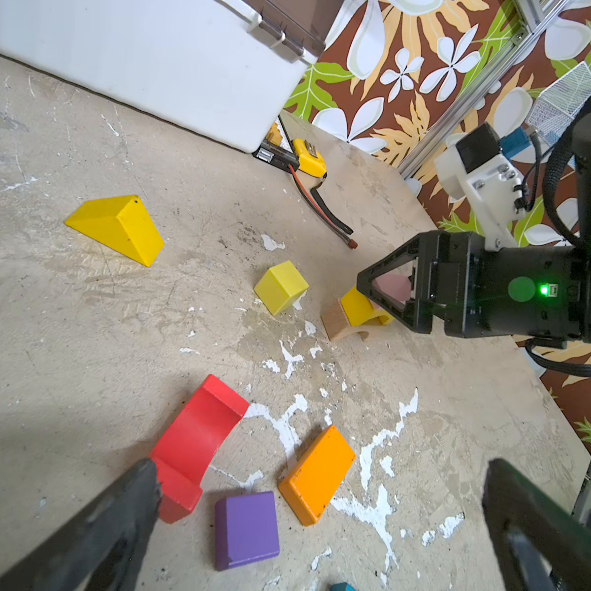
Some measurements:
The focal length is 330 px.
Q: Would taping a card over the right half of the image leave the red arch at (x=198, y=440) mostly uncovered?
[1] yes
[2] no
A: 1
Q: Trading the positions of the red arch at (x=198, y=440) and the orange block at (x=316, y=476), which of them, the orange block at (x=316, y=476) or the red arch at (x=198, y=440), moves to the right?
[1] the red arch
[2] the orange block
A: 1
